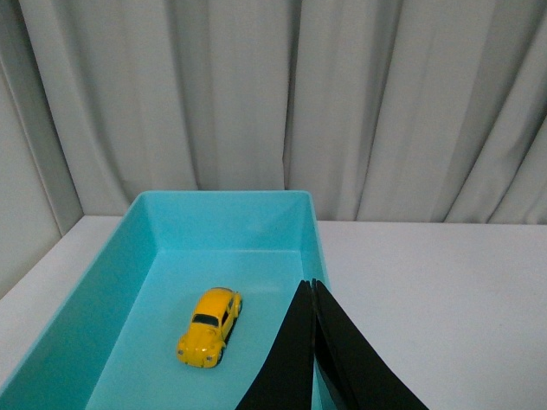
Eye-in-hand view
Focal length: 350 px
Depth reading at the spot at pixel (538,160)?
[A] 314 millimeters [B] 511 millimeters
B
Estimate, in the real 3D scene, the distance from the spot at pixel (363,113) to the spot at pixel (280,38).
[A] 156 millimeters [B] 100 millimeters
A
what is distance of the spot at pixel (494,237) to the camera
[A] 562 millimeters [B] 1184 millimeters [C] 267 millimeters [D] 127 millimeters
A
